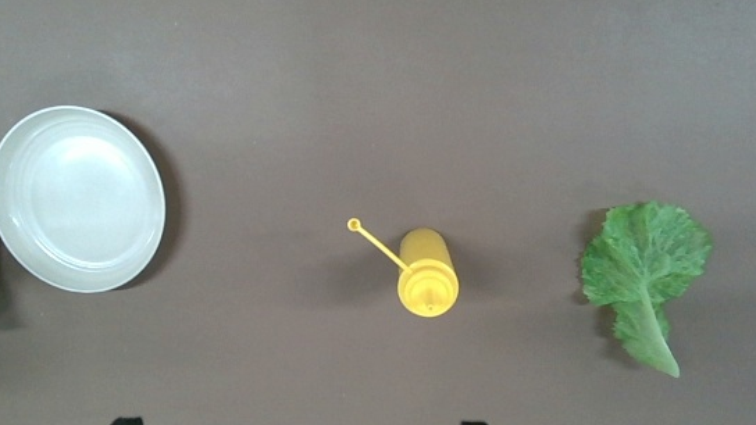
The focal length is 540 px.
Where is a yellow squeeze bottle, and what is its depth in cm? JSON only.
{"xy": [427, 284], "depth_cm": 41.3}
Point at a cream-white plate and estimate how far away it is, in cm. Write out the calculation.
Position in the image: (75, 186)
Edges: (10, 131), (144, 266)
Apparent size = √((144 − 10)² + (266 − 131)²) = 190 px
Real size ≈ 19.6 cm
Distance from the camera = focal length × real size ÷ apparent size = 540 × 19.6 ÷ 190 = 55.7 cm
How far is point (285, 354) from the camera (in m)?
0.60
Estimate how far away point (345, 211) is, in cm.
55.9
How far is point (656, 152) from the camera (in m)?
0.51
